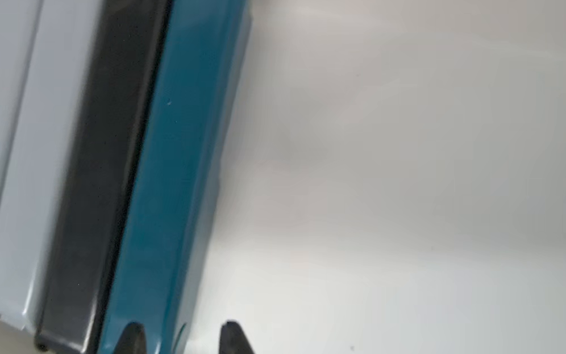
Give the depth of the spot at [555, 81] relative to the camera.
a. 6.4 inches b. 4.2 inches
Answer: a
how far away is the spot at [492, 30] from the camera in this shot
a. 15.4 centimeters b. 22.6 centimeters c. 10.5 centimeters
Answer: a
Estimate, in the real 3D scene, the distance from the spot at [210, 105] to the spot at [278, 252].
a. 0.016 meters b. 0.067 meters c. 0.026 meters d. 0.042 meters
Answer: b
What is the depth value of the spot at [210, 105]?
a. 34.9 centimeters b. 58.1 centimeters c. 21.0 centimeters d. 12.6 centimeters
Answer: d
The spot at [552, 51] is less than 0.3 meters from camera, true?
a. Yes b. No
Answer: a
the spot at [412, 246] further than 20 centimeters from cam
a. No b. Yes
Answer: a
